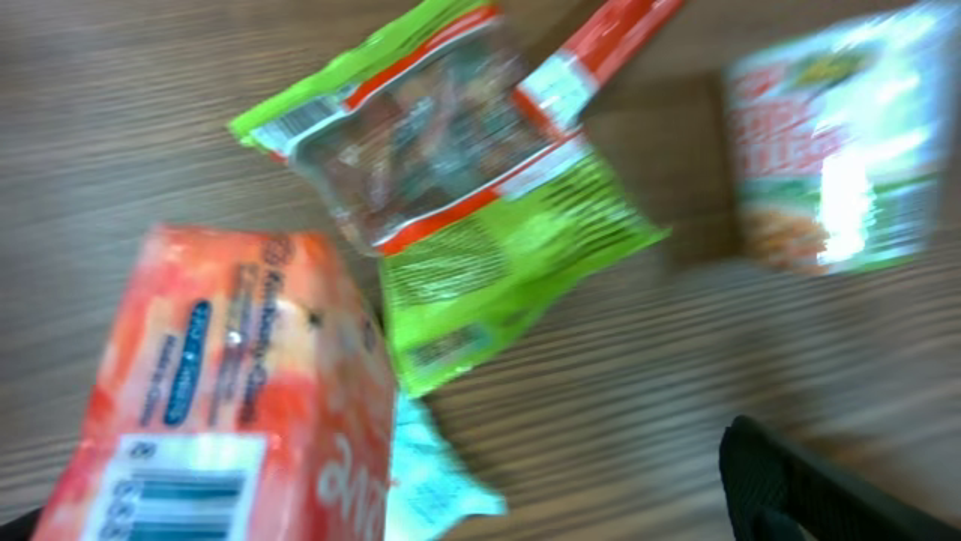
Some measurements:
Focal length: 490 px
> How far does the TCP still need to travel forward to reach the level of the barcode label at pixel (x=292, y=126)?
14.8 cm
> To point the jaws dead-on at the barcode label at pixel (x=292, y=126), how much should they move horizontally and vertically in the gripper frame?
left by 8.3 cm, then up by 3.6 cm
